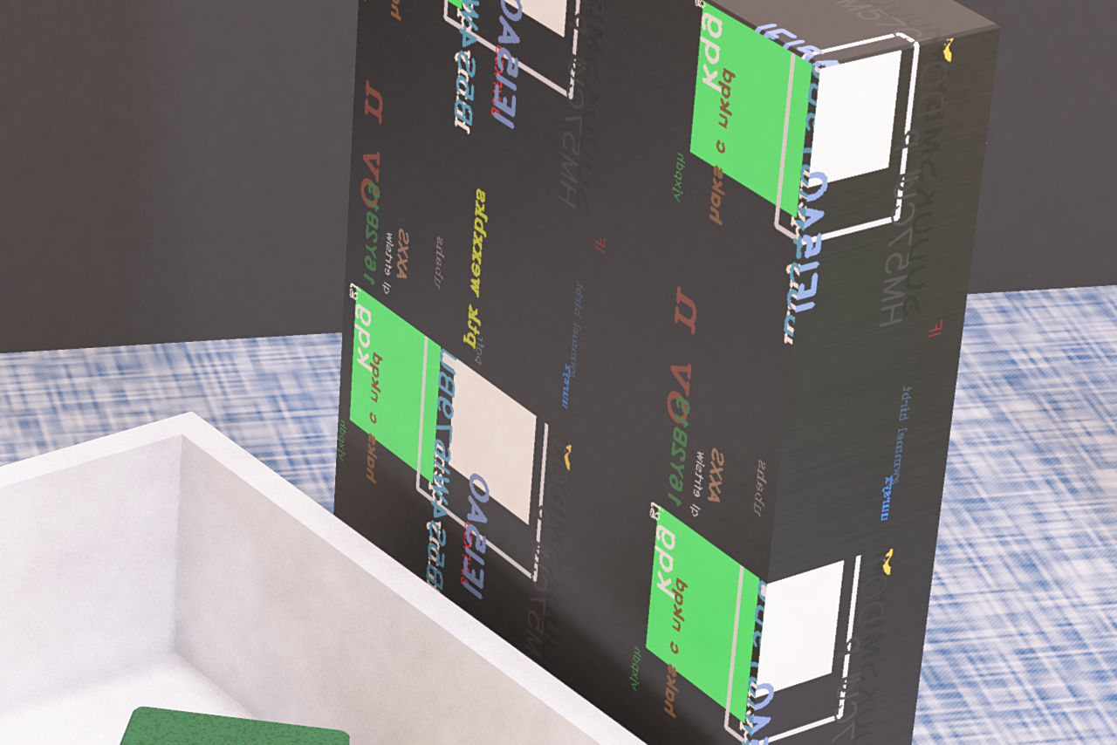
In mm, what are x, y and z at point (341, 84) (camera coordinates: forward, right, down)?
(1387, -71, -94)

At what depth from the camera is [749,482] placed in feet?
3.373

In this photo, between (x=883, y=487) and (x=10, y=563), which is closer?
(x=883, y=487)

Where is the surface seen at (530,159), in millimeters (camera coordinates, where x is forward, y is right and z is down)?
(1076, -7, -54)

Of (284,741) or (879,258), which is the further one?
(284,741)

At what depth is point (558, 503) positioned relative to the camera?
1101 mm

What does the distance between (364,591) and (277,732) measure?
4.6 centimetres

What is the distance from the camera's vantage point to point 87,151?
1.375m

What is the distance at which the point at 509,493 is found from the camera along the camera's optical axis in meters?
1.119

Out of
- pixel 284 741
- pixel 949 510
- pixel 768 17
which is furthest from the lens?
pixel 949 510

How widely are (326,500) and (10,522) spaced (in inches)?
6.72

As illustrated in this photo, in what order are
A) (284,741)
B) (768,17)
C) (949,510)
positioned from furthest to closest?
(949,510) → (284,741) → (768,17)

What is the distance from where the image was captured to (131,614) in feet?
3.999

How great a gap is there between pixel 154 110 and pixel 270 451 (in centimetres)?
11.8

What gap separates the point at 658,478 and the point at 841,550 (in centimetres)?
5.1

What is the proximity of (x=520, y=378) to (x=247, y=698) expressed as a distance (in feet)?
0.527

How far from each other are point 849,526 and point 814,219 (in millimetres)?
90

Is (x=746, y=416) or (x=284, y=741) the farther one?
(x=284, y=741)

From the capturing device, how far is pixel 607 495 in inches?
42.54

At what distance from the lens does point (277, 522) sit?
3.847 ft

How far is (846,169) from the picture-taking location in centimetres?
98.7

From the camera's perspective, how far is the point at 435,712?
1.131m

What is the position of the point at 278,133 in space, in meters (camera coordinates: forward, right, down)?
(1.389, -0.091, -0.078)
